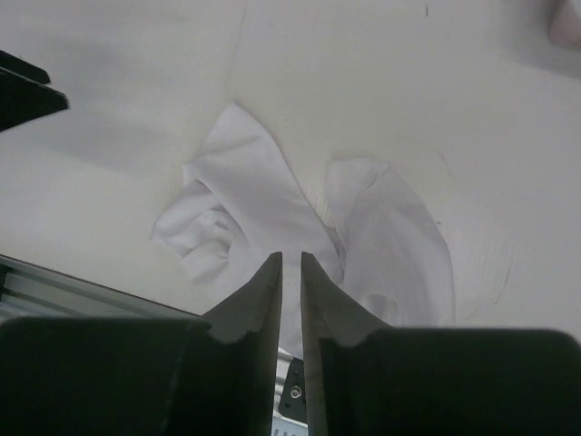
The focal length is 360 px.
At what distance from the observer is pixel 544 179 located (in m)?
0.382

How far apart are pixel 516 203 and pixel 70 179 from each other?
551 mm

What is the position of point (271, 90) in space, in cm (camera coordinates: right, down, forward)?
(-2.4, -16.0, 42.8)

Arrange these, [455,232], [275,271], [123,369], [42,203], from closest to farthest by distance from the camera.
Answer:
[123,369], [275,271], [455,232], [42,203]

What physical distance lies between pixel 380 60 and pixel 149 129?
297mm

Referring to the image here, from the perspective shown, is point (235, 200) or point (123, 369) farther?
point (235, 200)

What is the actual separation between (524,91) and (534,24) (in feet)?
0.236

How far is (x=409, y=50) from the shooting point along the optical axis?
0.403 metres

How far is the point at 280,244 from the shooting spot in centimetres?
42.6

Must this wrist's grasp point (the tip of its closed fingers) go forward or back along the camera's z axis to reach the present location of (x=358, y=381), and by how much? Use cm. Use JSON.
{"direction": "back", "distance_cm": 10.5}

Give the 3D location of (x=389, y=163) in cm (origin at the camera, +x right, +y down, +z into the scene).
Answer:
(11.3, -6.8, 40.7)

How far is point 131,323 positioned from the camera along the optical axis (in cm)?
3.4

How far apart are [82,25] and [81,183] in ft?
0.686

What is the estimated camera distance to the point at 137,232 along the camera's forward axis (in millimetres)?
455

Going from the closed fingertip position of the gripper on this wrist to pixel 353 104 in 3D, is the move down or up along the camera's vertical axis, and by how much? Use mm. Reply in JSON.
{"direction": "up", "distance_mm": 155}

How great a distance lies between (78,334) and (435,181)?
41.4cm

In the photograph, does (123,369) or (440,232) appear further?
(440,232)

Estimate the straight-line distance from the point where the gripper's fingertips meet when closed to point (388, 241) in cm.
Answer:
28.2

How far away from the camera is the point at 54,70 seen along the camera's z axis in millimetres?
473

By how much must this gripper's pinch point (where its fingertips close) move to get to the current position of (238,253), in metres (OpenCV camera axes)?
(-0.064, 0.021, 0.285)

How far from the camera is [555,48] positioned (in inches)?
14.96

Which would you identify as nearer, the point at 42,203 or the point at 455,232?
the point at 455,232

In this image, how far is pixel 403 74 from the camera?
404 mm

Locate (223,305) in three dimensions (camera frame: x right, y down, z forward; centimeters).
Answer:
(-1.7, 2.1, 9.0)

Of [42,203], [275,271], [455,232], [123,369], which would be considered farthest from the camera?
[42,203]

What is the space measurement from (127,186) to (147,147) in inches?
2.25

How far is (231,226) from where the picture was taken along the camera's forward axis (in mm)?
436
